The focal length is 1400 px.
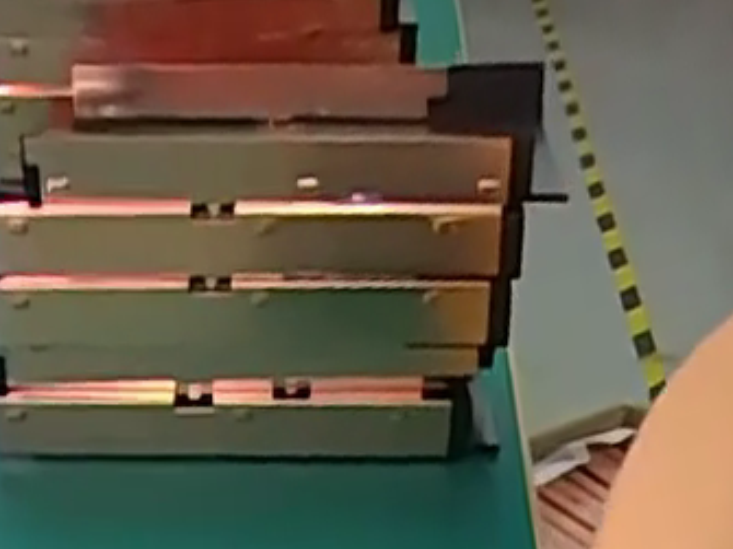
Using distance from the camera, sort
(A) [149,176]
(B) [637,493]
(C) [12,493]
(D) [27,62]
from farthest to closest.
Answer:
(D) [27,62], (C) [12,493], (A) [149,176], (B) [637,493]

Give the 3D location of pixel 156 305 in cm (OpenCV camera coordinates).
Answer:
(-7.0, 1.0, 46.0)

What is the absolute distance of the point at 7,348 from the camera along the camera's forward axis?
18.56 inches

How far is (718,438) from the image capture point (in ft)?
1.042

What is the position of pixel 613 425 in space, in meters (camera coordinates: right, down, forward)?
(0.263, 0.162, 1.514)

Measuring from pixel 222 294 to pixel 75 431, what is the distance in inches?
3.24

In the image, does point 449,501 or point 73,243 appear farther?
point 449,501

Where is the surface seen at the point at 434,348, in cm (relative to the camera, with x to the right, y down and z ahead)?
(2.3, 2.5, 47.1)

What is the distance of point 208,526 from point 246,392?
0.182 ft

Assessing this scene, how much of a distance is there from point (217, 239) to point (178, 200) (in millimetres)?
18

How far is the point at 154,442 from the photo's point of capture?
497 mm

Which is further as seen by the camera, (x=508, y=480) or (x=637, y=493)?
(x=508, y=480)

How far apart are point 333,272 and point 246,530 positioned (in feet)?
0.389

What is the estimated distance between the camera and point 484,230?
450mm

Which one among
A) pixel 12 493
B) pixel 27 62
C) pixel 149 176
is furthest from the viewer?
pixel 27 62

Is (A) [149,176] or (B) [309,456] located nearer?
(A) [149,176]

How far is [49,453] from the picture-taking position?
496 millimetres

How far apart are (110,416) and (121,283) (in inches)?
2.46

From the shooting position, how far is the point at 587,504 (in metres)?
1.432

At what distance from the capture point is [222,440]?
49.7 centimetres

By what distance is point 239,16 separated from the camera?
1.866 ft

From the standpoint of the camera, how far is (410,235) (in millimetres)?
448

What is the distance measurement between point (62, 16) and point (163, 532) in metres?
0.215
